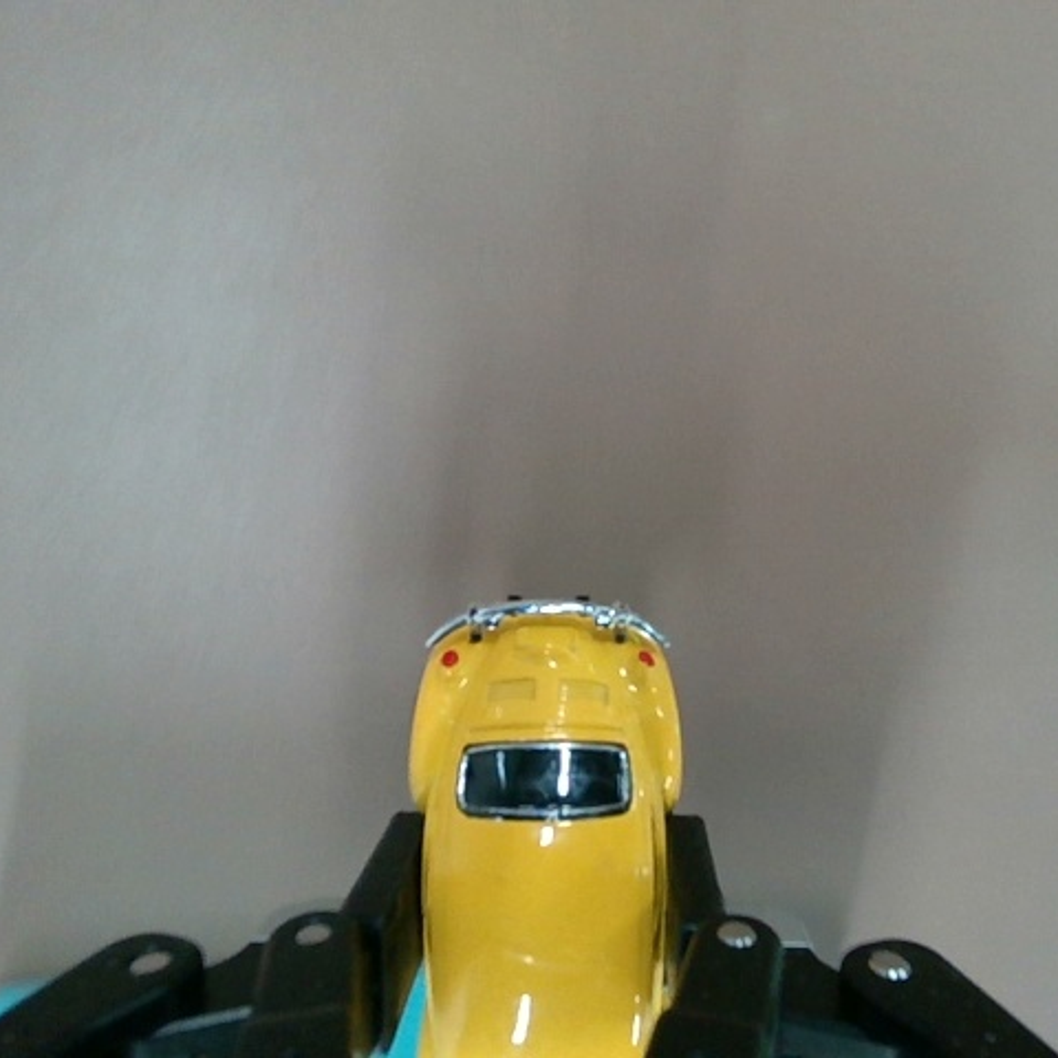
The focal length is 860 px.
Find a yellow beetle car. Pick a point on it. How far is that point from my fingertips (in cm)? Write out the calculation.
Where the fingertips would meet: pixel (546, 861), depth ~ 16.4 cm
Yellow beetle car: pixel (545, 728), depth ~ 14.2 cm
Ahead = object depth - fingertip depth = 14.2 - 16.4 = -2.2 cm
Right of the fingertips ~ 0.1 cm
Down from the fingertips ~ -3.1 cm
Straight-line distance = sqrt(ahead**2 + right**2 + down**2) = sqrt((-2.2)**2 + 0.1**2 + (-3.1)**2) = 3.8 cm
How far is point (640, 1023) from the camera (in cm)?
13.3
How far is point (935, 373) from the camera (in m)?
0.28
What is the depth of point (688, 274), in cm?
25.4
